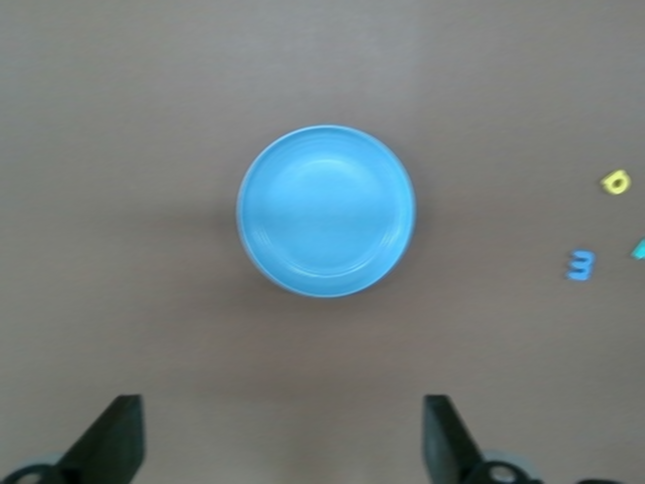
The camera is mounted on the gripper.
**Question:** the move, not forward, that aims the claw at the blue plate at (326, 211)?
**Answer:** right: 23 mm, then up: 44 mm

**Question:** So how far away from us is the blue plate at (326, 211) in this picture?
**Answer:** 550 mm

